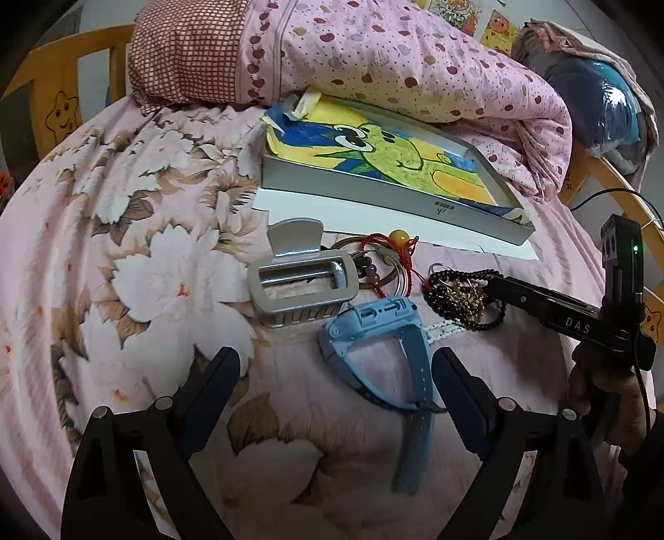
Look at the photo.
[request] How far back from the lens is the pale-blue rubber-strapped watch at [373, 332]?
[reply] About 0.123 meters
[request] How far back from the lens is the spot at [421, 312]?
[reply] About 0.181 meters
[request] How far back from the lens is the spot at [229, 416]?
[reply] About 0.109 meters
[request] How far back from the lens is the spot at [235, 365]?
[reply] About 0.100 meters
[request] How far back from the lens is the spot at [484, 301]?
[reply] About 0.199 meters
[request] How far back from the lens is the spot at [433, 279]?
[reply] About 0.202 meters
